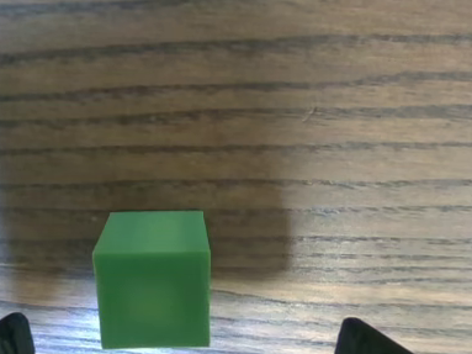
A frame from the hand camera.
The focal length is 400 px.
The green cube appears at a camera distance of 4 inches.
